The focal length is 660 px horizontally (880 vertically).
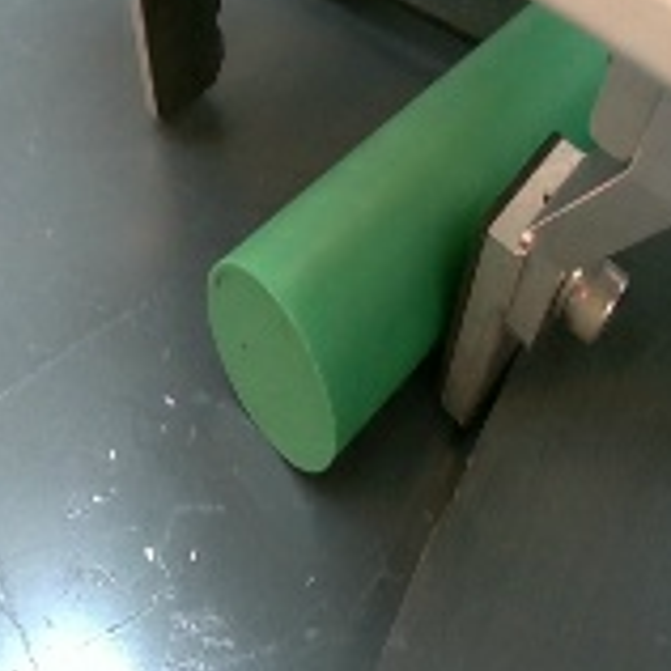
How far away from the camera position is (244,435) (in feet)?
0.417

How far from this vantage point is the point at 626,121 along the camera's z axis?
0.093 meters

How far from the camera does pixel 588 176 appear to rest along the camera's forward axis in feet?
0.327

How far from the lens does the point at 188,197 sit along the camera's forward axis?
15.5 centimetres

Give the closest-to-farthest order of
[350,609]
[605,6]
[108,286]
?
1. [605,6]
2. [350,609]
3. [108,286]

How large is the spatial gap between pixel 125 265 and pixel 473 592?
0.294ft

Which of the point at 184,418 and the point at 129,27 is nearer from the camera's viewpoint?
the point at 184,418

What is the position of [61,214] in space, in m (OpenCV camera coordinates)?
(-0.064, -0.021, 0.149)

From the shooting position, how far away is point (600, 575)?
0.290 ft

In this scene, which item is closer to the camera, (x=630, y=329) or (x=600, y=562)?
(x=600, y=562)

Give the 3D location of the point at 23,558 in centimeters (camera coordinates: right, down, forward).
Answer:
(-5.4, 2.9, 11.1)

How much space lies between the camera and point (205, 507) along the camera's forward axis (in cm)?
11.9

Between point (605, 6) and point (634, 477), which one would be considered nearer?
point (605, 6)

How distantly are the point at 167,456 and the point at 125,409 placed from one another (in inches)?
0.47

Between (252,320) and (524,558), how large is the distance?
0.050 meters

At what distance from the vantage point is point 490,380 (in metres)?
0.125

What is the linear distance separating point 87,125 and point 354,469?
0.317 feet

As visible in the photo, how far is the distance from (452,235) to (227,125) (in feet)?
0.235

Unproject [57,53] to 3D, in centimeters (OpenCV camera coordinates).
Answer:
(-7.6, -5.8, 17.6)

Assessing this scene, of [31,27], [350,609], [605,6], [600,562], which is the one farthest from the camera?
[31,27]

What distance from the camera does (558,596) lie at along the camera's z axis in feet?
0.295

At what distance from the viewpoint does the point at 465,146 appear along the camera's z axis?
0.131m

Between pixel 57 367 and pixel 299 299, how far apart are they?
0.058 m
